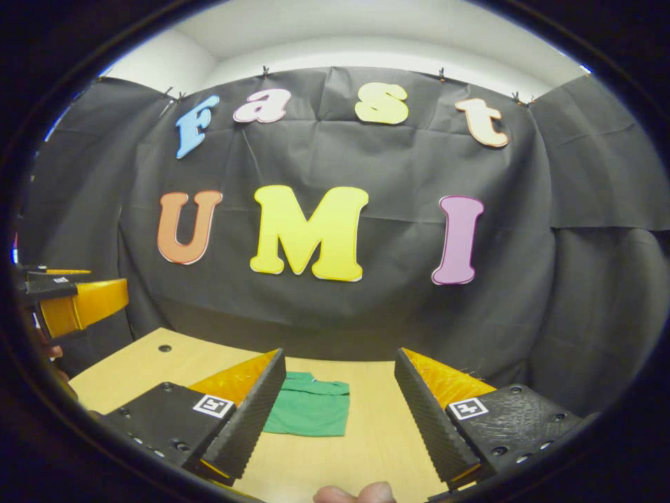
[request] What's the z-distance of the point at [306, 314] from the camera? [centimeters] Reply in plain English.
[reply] Looks like 64.5 centimeters.
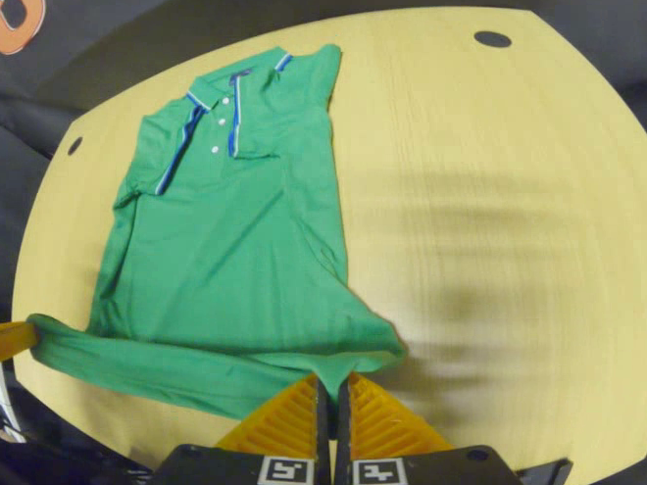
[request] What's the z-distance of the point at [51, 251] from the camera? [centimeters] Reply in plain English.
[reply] Looks like 40.7 centimeters.
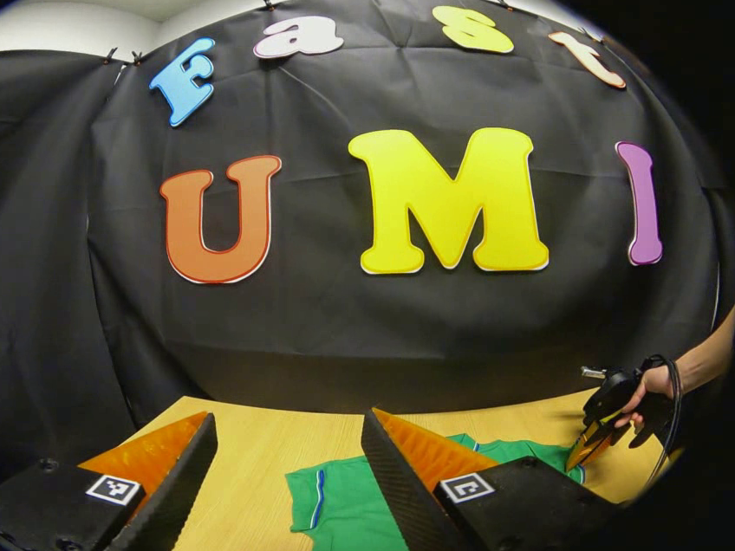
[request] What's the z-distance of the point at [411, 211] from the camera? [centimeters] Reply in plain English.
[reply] Looks like 42.8 centimeters.
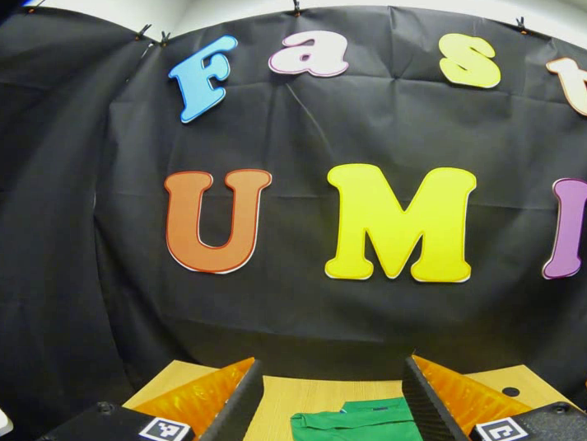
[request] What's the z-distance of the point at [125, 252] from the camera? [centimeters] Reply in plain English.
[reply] Looks like 58.9 centimeters.
